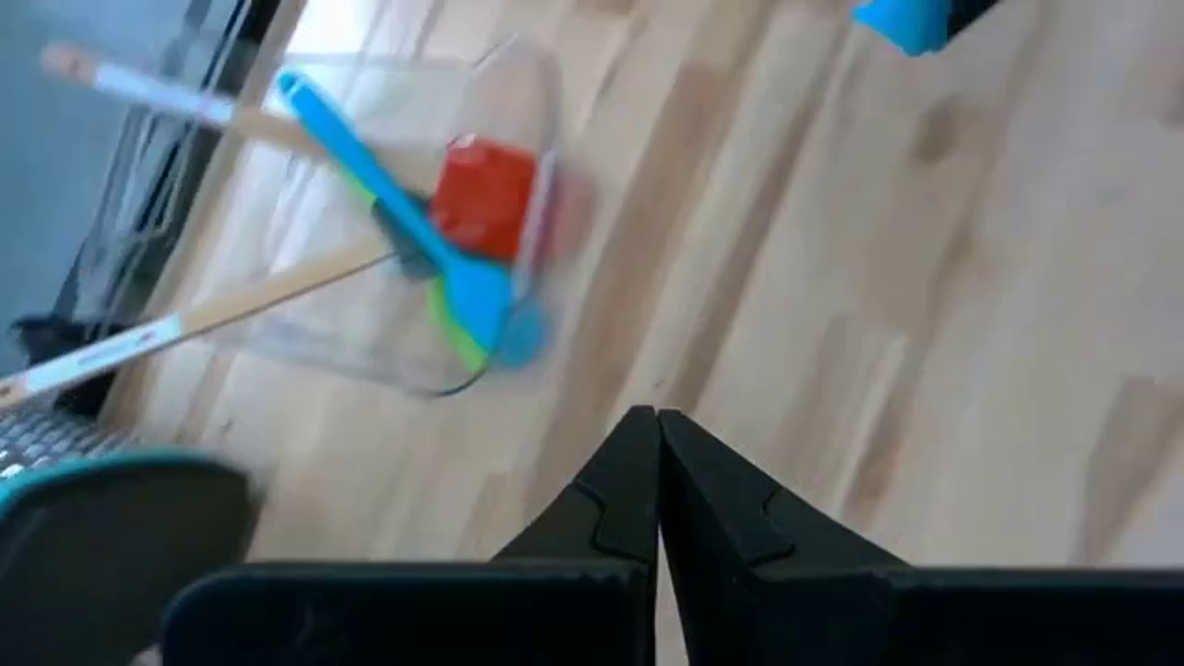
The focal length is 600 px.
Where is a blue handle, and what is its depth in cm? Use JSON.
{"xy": [319, 117], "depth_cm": 33.8}
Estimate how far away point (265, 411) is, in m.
0.409
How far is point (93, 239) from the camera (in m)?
0.452
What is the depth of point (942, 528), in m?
0.300
